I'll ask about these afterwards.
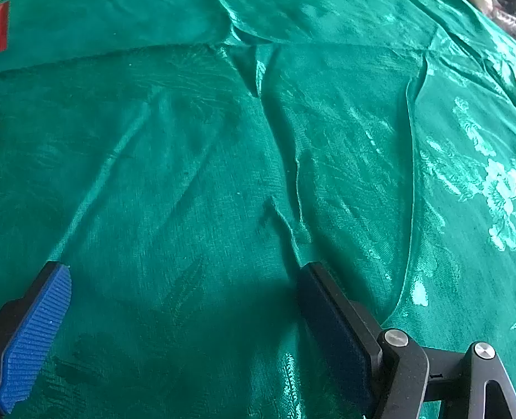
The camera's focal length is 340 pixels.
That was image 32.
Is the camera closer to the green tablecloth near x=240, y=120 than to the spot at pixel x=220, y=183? no
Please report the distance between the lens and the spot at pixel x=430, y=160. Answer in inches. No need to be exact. Roughly 7 inches from the viewpoint.
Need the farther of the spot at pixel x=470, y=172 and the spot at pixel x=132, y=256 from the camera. The spot at pixel x=470, y=172 is the more distant one.
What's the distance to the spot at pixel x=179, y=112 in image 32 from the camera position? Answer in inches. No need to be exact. The camera is 6 inches from the spot at pixel x=179, y=112 in image 32.
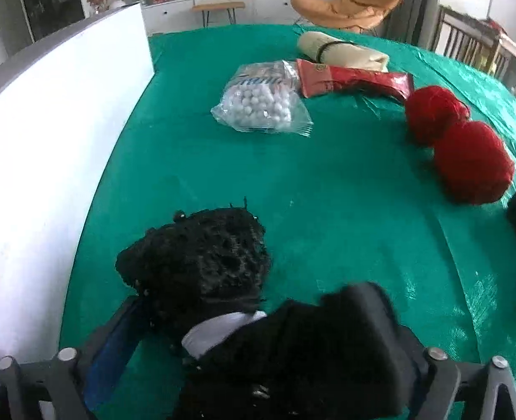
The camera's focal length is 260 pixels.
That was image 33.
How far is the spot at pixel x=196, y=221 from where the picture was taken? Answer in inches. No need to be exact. 4 inches from the camera.
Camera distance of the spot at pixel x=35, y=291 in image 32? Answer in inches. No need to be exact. 3 inches.
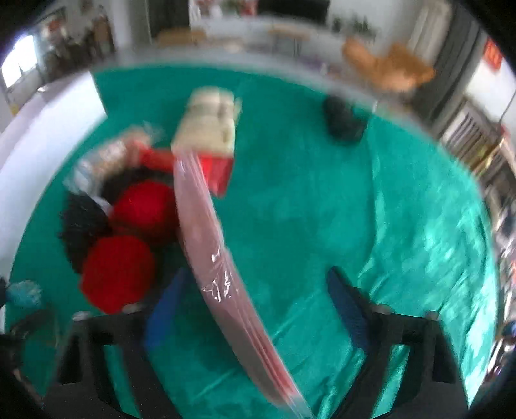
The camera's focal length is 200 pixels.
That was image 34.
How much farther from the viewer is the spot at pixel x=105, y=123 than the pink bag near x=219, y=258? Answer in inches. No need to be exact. By about 5 inches.
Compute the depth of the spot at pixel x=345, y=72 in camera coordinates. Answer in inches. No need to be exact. Close to 67 inches.
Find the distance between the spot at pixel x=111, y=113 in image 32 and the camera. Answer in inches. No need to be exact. I'd say 6 inches.
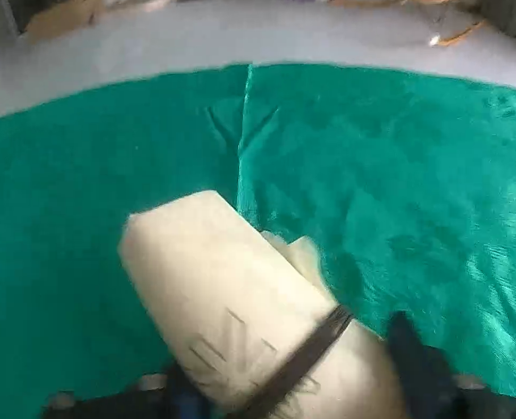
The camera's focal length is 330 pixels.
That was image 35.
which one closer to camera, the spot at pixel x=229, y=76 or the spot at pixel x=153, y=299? The spot at pixel x=153, y=299 is nearer the lens.
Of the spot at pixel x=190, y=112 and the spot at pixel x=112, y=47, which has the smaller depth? Should be the spot at pixel x=190, y=112.
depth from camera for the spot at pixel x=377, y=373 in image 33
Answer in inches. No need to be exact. Roughly 2 inches.
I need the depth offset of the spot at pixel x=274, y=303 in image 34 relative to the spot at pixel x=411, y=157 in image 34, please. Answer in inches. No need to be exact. Close to -4 inches.
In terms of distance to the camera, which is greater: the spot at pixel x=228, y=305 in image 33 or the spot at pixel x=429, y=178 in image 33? the spot at pixel x=429, y=178 in image 33
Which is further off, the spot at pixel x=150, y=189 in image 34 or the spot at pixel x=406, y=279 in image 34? The spot at pixel x=406, y=279 in image 34 is further.
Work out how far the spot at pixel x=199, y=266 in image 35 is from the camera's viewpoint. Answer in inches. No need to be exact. The camera is 4 inches from the spot at pixel x=199, y=266 in image 35.
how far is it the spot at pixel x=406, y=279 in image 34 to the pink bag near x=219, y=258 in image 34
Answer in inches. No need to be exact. Close to 8 inches.
